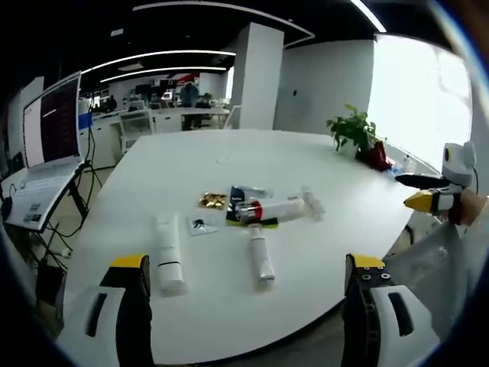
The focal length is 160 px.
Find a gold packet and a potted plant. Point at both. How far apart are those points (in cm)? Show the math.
Gold packet: at (211, 200), depth: about 40.7 cm
Potted plant: at (354, 134), depth: about 81.5 cm
Gap across the image: about 83.2 cm
Depth gap = 81.5 - 40.7 = 40.8 cm
Straight-line distance = sqrt(gap across the image^2 + depth gap^2) = sqrt(83.2^2 + 40.8^2) = 92.7 cm
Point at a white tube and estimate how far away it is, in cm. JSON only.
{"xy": [170, 274], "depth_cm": 19.4}
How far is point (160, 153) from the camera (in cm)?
66.0
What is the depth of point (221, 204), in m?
0.400
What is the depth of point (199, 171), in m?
0.538
